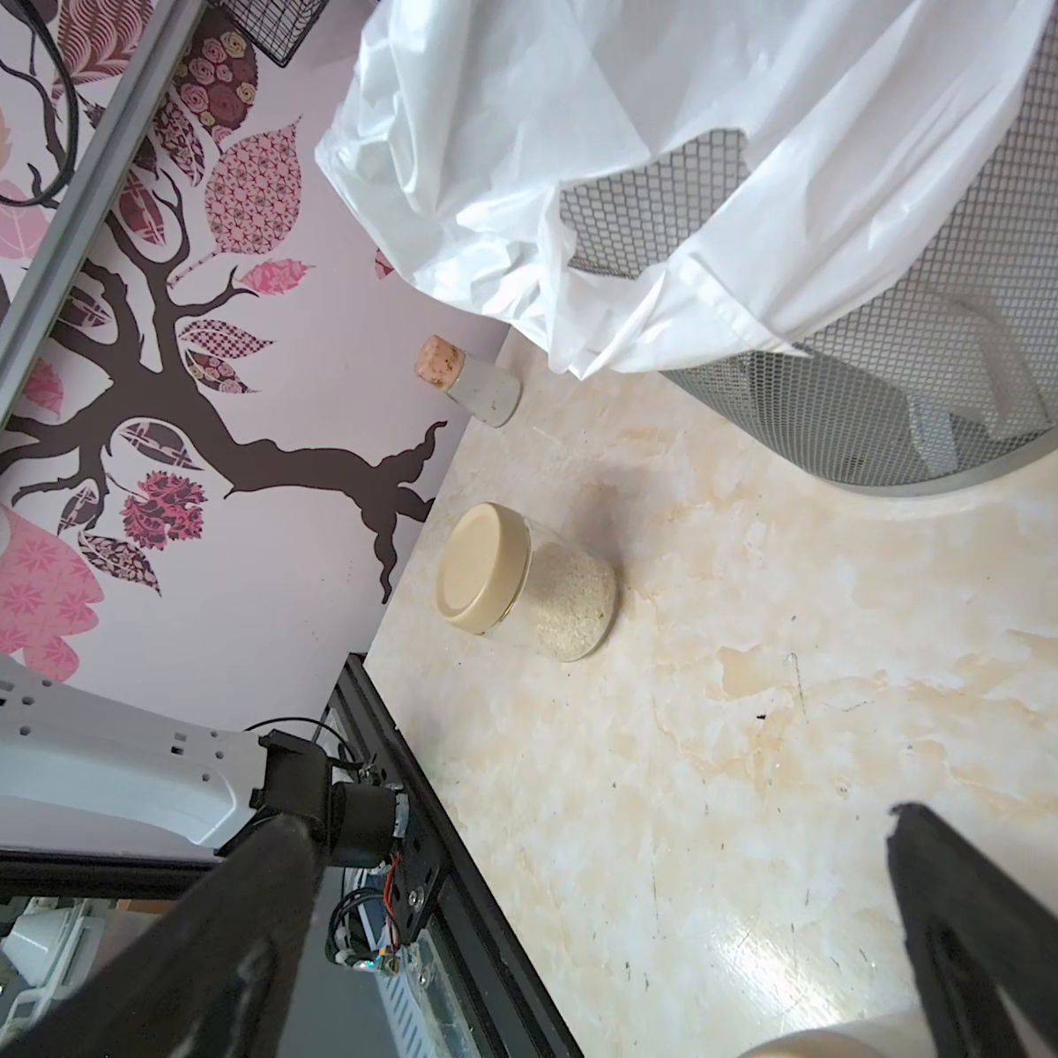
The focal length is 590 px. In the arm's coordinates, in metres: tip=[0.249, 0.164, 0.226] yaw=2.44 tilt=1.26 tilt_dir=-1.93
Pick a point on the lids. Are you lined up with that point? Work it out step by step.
Lids: at (481, 568)
Spot straight below the gripper: (1031, 934)
Error right in the image ≈ -0.218 m
Error up in the image ≈ 0.189 m
Image right, in the arm's axes = (cos(yaw), sin(yaw)) = (cos(2.44), sin(2.44)) = (-0.764, 0.645)
Image up, in the arm's axes = (-sin(yaw), cos(yaw)) = (-0.645, -0.764)
Move = error right × image right + error up × image up = -0.218 × (-0.764, 0.645) + 0.189 × (-0.645, -0.764) = (0.045, -0.285) m
Goal = tip + move = (0.249, 0.164) + (0.045, -0.285) = (0.294, -0.121) m
Length of the move = √(0.045² + (-0.285)²) = 0.289 m
Lined up (within 0.02 m)? 0.289 ≥ 0.02, so no
